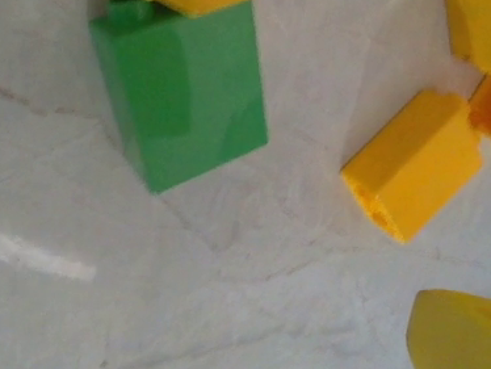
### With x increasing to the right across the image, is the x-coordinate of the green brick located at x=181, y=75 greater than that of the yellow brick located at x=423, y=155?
no

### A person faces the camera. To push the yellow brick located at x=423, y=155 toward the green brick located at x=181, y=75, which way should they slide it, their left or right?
right

